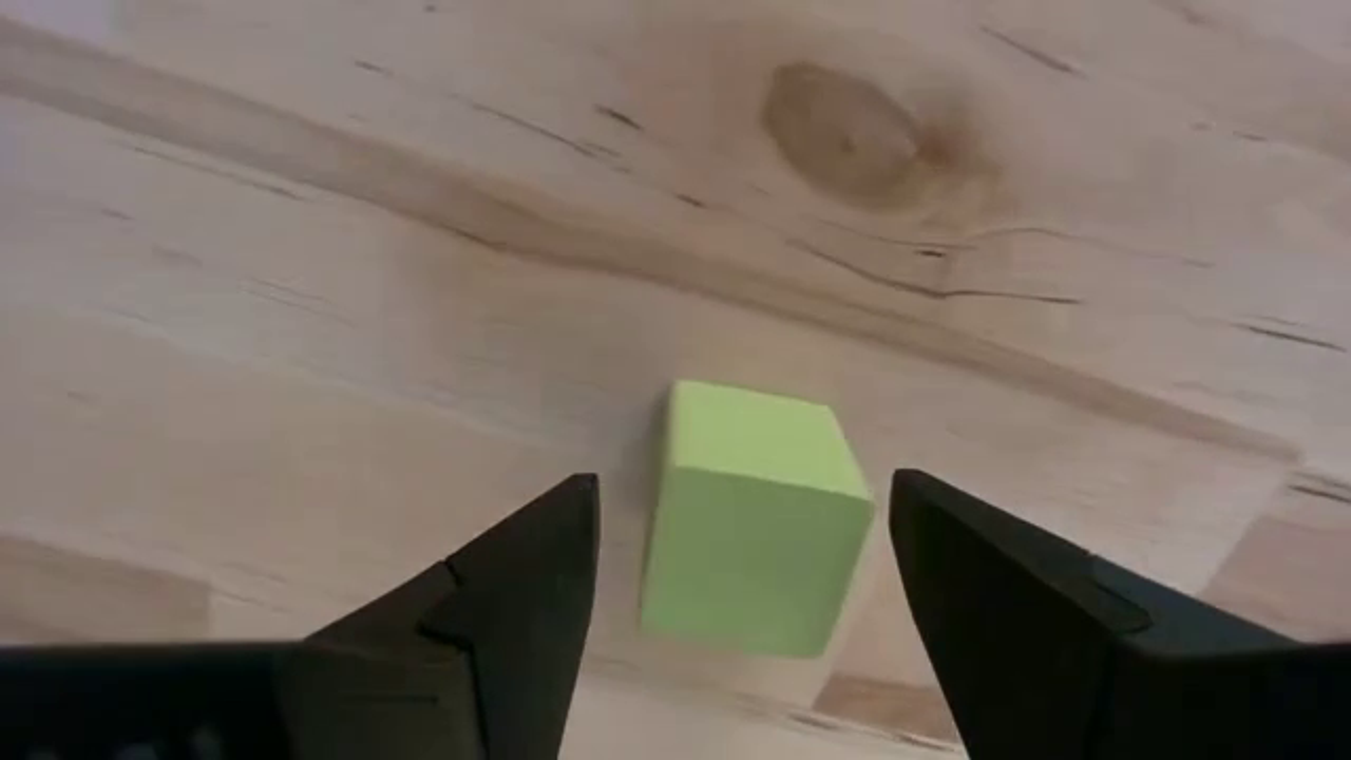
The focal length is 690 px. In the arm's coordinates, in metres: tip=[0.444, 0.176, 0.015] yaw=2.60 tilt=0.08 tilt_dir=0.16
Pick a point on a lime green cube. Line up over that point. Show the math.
Lime green cube: pixel (754, 514)
Where the gripper would land: (754, 497)
Error right in the picture ≈ -0.001 m
Error up in the picture ≈ 0.007 m (measured in the arm's xy plane; from this camera angle, the point appears below the landing spot)
Picture right, in the arm's axes = (cos(yaw), sin(yaw)) = (cos(2.60), sin(2.60)) = (-0.857, 0.516)
Picture up, in the arm's axes = (-sin(yaw), cos(yaw)) = (-0.516, -0.857)
Move = error right × picture right + error up × picture up = -0.001 × (-0.857, 0.516) + 0.007 × (-0.516, -0.857) = (-0.003, -0.007) m
Goal = tip + move = (0.444, 0.176) + (-0.003, -0.007) = (0.441, 0.169) m
Length of the move = √((-0.003)² + (-0.007)²) = 0.008 m
Lined up before moving (within 0.02 m)? 0.008 < 0.02, so yes
